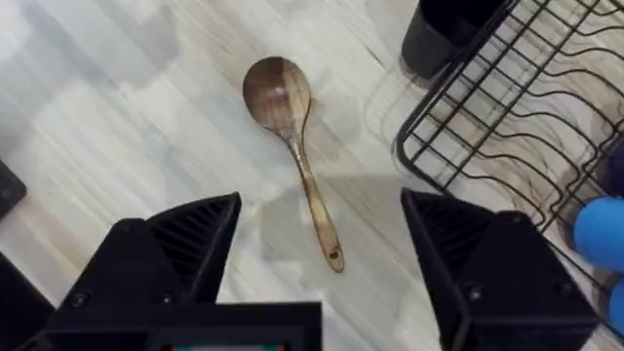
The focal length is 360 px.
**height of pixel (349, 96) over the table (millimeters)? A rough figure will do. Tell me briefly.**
Its height is 0 millimeters.

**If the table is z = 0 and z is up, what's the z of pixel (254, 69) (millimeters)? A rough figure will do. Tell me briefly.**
Its height is 19 millimeters.

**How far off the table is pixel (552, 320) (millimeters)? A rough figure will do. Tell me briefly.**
Its height is 302 millimeters.

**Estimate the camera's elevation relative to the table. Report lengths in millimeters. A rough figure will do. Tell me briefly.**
It's 393 millimeters up.

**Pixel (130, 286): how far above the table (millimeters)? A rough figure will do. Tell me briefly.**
It's 293 millimeters up.

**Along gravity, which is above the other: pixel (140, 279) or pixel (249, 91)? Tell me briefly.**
Pixel (140, 279) is higher.

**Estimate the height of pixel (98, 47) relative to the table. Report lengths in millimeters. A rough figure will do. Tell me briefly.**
Its height is 0 millimeters.

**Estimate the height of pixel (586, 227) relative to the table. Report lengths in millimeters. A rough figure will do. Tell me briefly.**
It's 35 millimeters up.

